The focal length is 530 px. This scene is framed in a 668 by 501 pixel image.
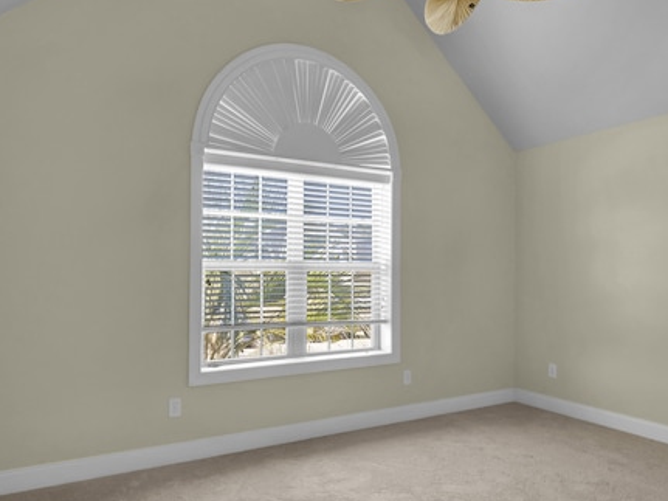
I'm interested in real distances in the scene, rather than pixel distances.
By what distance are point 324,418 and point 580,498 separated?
1.71m

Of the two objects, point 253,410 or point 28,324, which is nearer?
point 28,324

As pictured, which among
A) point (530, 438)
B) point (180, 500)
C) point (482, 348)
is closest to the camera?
point (180, 500)

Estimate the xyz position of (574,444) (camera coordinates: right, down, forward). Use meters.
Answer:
(1.67, 1.35, 3.76)

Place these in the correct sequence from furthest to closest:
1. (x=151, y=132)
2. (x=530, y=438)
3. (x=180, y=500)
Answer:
(x=530, y=438), (x=151, y=132), (x=180, y=500)

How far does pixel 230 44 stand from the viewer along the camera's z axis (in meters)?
3.57

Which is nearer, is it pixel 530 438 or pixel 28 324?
pixel 28 324

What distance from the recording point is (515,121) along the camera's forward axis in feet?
15.7

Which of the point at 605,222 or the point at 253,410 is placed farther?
the point at 605,222

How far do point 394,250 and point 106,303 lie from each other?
7.15ft

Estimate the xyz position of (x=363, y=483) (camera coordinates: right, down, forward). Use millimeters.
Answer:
(165, 1326, 3018)

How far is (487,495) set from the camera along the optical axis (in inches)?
114

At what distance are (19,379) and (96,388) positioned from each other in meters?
0.41

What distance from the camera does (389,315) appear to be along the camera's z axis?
4.24m

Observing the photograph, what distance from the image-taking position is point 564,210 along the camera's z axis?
182 inches

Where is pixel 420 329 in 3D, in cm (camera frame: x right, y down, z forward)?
(70, 65, 439)

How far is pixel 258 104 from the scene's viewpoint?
12.0ft

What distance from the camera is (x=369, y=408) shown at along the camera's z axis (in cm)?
410

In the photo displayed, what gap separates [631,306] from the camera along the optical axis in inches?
162

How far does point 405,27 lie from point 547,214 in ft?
6.57

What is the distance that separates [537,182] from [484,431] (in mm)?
2247

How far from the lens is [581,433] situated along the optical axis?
4.01m

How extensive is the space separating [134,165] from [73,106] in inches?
17.9
